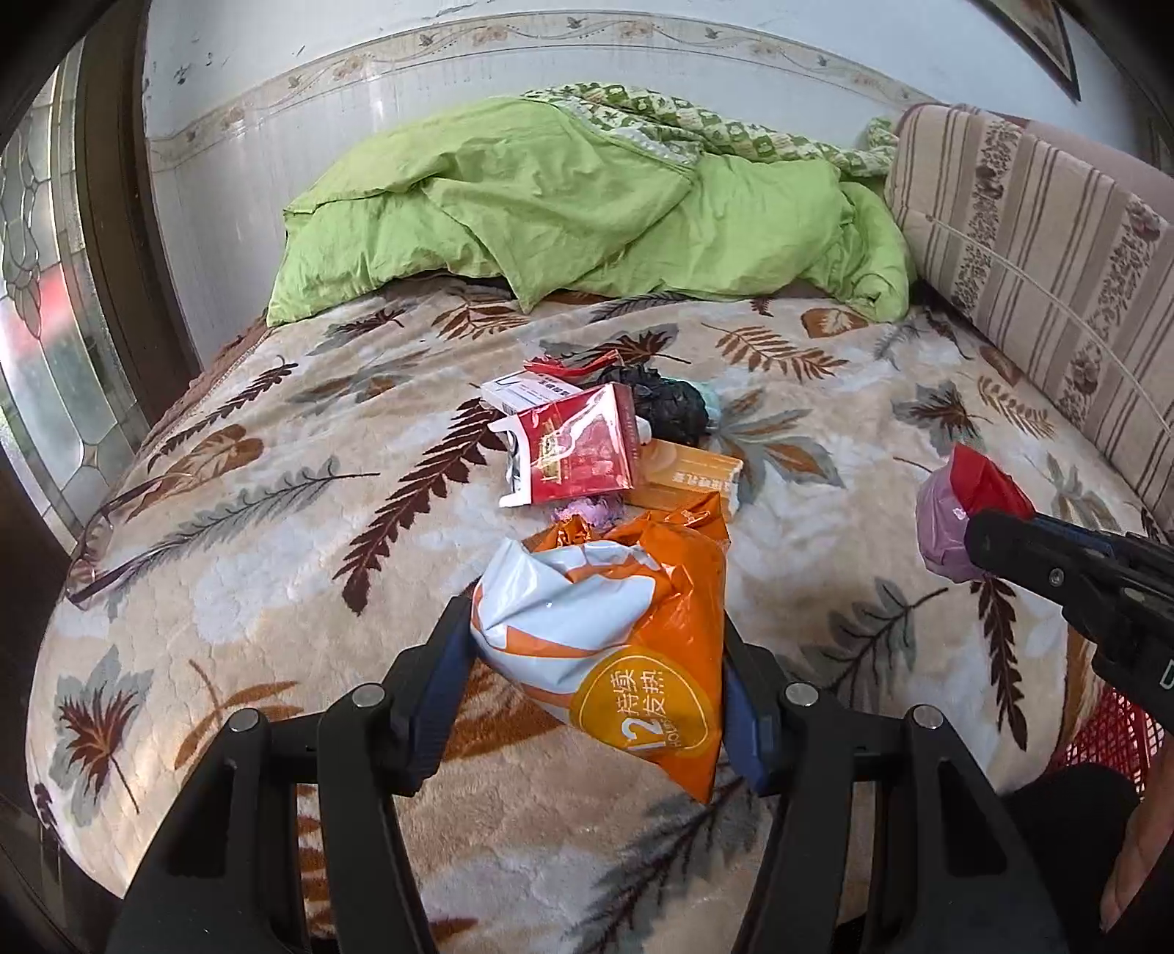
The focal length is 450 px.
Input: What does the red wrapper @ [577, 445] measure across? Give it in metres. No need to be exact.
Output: 0.05 m.
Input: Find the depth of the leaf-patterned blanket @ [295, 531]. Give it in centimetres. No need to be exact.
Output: 25 cm.
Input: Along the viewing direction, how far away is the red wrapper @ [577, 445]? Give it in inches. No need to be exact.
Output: 9 in.
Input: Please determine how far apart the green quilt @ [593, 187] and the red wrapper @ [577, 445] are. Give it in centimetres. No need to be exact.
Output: 48 cm.
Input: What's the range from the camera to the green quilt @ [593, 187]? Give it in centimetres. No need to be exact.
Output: 52 cm.
